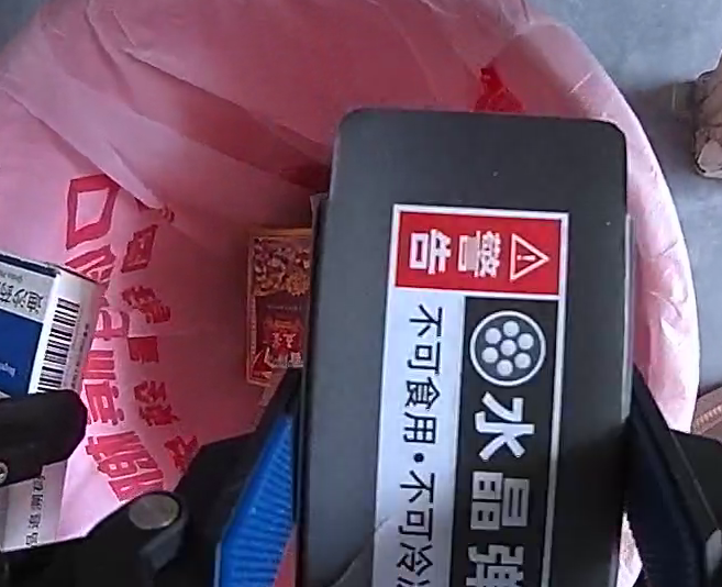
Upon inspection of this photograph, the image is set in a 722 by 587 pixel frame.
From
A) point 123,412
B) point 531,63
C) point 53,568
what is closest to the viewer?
point 53,568

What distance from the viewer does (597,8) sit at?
418 mm

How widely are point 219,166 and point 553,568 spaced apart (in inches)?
10.46

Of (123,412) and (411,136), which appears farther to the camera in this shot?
(123,412)

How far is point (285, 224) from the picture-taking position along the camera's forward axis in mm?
402

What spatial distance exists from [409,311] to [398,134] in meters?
0.03

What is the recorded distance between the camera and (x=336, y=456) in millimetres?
104

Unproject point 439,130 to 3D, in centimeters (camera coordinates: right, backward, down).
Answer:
(1.2, -10.6, -2.6)

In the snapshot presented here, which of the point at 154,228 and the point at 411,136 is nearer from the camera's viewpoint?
the point at 411,136

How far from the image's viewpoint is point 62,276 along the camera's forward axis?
155 millimetres

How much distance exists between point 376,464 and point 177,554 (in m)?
0.04

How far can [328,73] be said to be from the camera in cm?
25.4

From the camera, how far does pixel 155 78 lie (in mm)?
243

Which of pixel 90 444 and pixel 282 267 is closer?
pixel 90 444

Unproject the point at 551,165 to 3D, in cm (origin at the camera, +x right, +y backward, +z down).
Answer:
(3.0, -10.3, -2.0)

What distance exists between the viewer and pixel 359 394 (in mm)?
104

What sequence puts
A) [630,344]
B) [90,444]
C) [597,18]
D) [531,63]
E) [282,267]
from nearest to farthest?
[630,344], [531,63], [90,444], [282,267], [597,18]

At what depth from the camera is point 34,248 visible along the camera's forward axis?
0.847ft

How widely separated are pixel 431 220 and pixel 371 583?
59 millimetres

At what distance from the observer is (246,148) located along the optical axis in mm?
320

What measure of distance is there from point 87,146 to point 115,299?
8.8 cm

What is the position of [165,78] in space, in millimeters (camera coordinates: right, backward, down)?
(-78, -245, -80)

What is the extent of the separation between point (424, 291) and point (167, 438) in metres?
0.25
